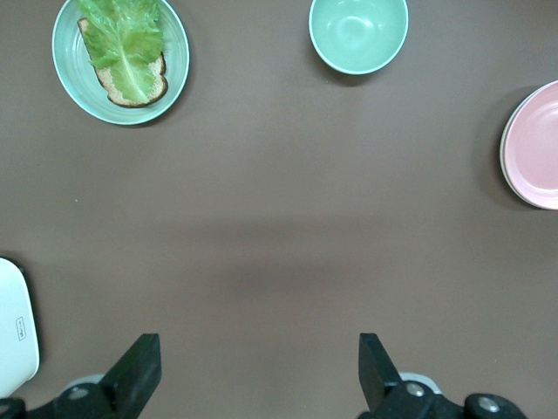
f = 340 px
Q1. Distance of the pink plate at (536,144) from the lens?
A. 21 inches B. 42 inches
A1. A

Q2. What's nearer the camera in this picture, point (158,83) or point (540,296)?
A. point (540,296) B. point (158,83)
A2. B

Q3. Is distance camera to point (486,142) smaller than 30 inches?
A. Yes B. No
A3. A

Q4. how far is it point (172,195) to the pink plate at (536,144)
A. 23 inches B. 14 inches C. 8 inches D. 5 inches
A4. A

